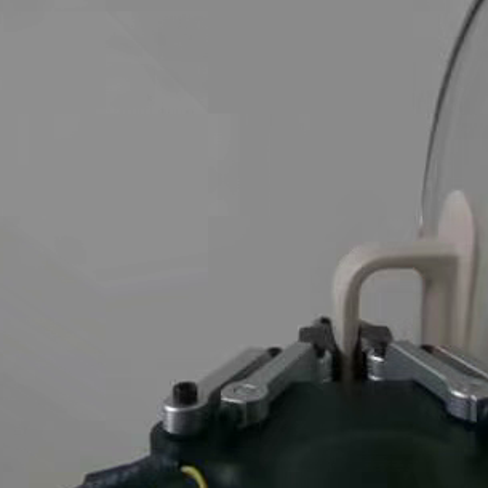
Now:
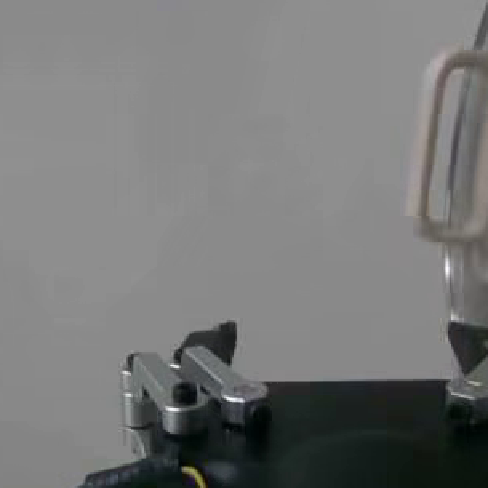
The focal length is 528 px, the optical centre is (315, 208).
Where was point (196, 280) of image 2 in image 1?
[141, 4]
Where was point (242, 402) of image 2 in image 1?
moved
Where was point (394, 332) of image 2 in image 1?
[349, 11]
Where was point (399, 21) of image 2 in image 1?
out of view
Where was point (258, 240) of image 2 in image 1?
out of view
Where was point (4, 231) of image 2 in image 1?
out of view
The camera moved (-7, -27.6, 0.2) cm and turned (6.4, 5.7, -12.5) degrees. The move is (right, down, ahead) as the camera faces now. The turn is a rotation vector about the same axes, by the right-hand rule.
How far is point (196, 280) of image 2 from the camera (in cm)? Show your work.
Match in image 1: (141, 4)
Lens distortion: small
With the camera's turn undone = (141, 4) rotated by (-6.4, -5.7, 12.5) degrees = (132, 26)
Disparity in y = 26 - 280 = -254 px
Pixels from centre = 26 - 208 = -182 px
Depth = (focal length * move down - pixels from centre * move ahead) / disparity = (528 * (-27.6) - (-182) * 0.2) / (-254) = (-14572.8 - (-36.4)) / (-254) = -14536.4 / (-254) = 57.2 cm
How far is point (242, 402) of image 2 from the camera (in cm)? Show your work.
Match in image 1: it moved, so can't triangulate
Estimated depth: about 15.3 cm
